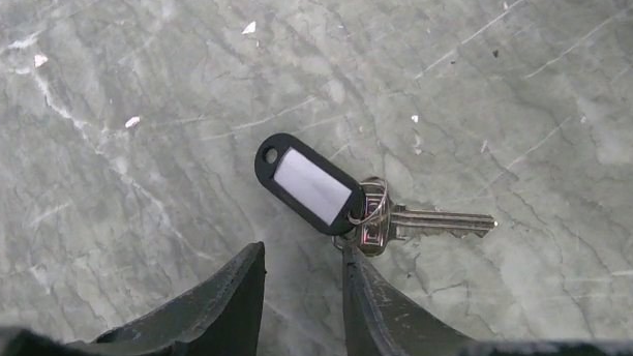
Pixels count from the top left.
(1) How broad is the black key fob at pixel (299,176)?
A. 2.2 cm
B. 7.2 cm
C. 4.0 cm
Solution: A
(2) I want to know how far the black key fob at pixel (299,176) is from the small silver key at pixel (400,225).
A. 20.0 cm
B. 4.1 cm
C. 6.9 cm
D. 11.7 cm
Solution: B
